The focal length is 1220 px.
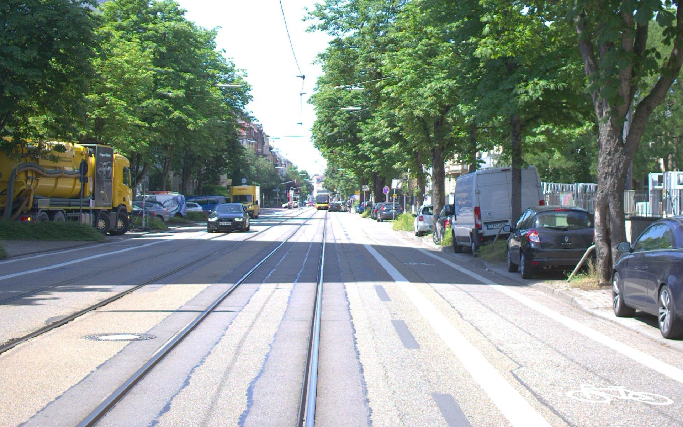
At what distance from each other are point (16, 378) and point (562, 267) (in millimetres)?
16494

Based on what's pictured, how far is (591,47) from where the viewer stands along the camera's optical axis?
959 inches

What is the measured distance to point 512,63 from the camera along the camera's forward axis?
29.9m

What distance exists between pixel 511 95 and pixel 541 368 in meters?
18.9

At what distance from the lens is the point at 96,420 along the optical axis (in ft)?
27.5

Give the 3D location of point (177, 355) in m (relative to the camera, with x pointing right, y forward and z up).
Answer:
(-1.60, 12.05, -1.43)

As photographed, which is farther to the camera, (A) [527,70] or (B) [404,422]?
(A) [527,70]

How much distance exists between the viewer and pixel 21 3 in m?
41.8

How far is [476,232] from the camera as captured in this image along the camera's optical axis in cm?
3614

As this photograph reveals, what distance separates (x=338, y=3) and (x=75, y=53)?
12.7 meters

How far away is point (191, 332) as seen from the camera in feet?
45.1

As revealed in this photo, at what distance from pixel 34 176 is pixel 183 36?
2902cm

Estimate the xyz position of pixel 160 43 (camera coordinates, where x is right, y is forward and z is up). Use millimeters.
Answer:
(-10555, 72002, 9690)

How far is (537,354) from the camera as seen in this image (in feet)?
40.3

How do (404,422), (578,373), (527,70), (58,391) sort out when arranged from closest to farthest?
(404,422)
(58,391)
(578,373)
(527,70)

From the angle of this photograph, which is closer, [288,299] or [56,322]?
[56,322]

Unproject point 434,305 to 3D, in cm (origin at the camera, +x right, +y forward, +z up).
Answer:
(138, 1767, -138)

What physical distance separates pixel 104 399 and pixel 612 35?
12.8m

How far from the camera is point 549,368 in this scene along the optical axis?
37.2ft

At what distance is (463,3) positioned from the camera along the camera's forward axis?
30277mm

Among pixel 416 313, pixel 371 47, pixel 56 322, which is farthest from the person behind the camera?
pixel 371 47

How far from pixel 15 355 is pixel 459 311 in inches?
281

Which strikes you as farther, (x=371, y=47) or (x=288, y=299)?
(x=371, y=47)
